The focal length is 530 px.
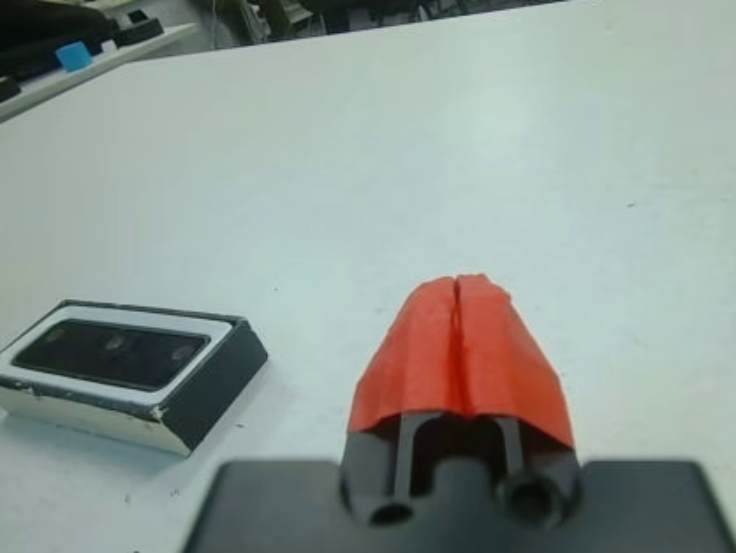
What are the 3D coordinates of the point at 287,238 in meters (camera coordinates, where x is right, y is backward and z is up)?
(-0.042, -0.297, 0.019)

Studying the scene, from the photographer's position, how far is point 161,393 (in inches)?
7.07

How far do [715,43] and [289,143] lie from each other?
12.70 inches

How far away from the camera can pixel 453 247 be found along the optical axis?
0.24m

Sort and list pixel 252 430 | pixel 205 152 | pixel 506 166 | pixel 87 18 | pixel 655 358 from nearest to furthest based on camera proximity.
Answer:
pixel 655 358 → pixel 252 430 → pixel 506 166 → pixel 205 152 → pixel 87 18

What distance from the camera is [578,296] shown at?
186 mm

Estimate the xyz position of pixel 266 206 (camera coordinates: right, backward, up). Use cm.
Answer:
(-6.0, -34.2, 4.1)

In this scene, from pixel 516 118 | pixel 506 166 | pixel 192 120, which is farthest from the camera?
pixel 192 120

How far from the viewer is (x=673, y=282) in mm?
176

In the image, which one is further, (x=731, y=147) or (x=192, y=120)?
(x=192, y=120)

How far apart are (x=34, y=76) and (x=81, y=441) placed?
43.88 inches

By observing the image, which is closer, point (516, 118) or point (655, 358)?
point (655, 358)

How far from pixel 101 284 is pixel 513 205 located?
22.7 cm

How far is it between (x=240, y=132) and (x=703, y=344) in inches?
16.72

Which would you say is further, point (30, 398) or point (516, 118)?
point (516, 118)

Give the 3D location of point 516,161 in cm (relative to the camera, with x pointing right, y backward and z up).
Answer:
(8.4, -29.5, 6.5)

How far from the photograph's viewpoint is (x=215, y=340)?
0.646 ft

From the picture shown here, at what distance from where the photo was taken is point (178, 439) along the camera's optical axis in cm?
17.8

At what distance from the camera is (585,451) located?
0.13m

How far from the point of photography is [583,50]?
0.43 m

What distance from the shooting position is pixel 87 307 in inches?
9.68

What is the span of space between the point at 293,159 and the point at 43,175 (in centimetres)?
28.7

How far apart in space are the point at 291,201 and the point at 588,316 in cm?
21.1
